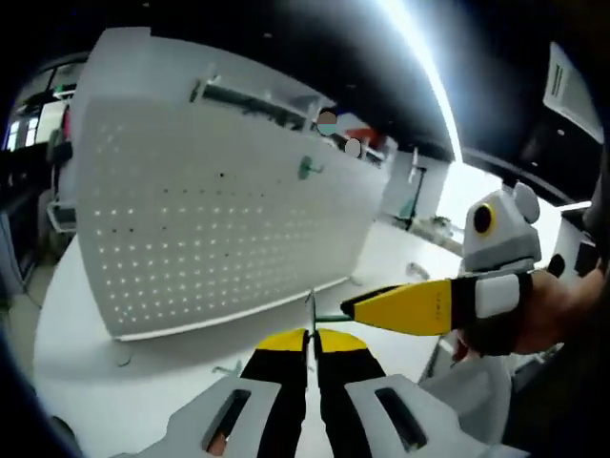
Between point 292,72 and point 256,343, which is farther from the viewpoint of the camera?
point 292,72

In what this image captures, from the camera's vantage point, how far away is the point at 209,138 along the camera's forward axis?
8.83 inches

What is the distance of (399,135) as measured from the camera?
13.874 feet

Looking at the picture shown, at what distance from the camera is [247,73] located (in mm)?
2106

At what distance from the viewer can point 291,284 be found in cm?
47.2

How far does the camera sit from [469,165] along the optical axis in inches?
147.81

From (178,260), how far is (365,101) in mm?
4067

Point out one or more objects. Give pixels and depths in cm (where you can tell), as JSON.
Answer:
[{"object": "thin green wire hook", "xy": [313, 311]}, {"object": "white pegboard", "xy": [210, 219], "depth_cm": 27.4}]

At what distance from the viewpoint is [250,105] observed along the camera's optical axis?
7.237 feet

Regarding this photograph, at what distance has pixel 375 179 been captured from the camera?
1.845 ft

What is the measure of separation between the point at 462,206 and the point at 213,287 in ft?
17.90

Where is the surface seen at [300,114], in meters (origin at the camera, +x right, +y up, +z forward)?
(-0.100, 1.611, 2.431)

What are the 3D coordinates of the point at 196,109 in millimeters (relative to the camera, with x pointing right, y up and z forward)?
(-141, 157, 193)

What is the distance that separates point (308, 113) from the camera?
2.43 metres

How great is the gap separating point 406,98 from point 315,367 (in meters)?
3.96

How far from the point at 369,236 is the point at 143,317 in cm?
129.4

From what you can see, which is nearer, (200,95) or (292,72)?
(200,95)

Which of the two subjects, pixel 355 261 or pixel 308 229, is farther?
pixel 355 261
